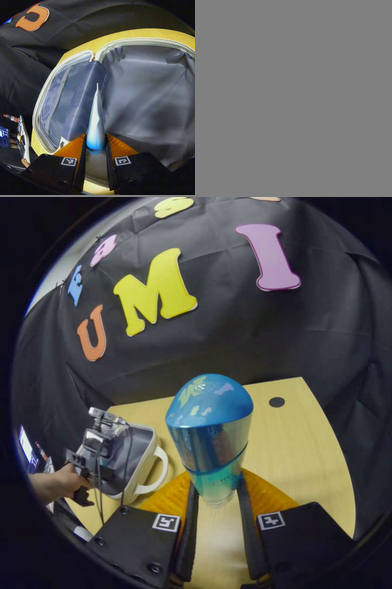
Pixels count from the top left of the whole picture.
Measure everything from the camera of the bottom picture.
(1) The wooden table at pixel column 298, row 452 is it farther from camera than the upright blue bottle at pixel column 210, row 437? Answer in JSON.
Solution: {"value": true}
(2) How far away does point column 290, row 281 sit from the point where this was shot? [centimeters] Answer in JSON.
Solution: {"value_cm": 40}
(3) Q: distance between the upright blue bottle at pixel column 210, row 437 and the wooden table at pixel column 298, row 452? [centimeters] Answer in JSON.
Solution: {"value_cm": 39}
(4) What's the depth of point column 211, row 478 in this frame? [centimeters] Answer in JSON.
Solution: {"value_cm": 9}
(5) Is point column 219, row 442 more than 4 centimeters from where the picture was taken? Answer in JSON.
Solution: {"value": true}
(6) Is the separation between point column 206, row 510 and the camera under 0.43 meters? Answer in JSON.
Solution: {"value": true}
